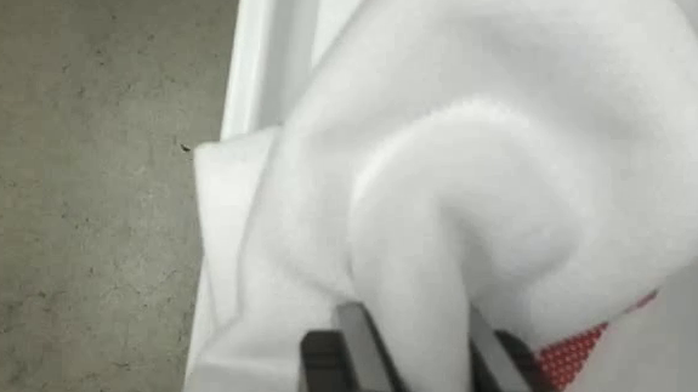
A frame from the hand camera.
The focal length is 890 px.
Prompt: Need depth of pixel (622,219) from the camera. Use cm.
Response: 16.8 cm.

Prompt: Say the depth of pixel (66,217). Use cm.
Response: 110.6 cm.

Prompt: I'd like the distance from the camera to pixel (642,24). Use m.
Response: 0.164 m.

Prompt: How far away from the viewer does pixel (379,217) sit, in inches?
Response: 6.7 in.

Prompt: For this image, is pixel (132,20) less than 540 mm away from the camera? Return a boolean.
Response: False

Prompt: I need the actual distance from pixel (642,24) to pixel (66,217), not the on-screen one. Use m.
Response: 1.029 m.

